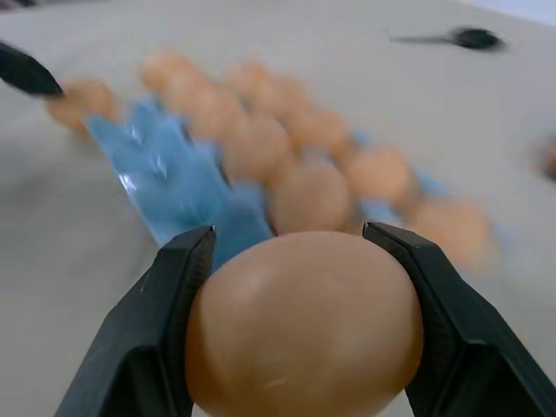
What's the distance to the held egg at pixel (304, 325) from the camera position? approx. 6.0 cm
If you measured straight from point (274, 224) to the held egg at pixel (304, 325) with a ruler, what would you get? approx. 11.4 cm
Give an estimate of the distance between point (307, 280) and point (362, 296). approx. 1.1 cm
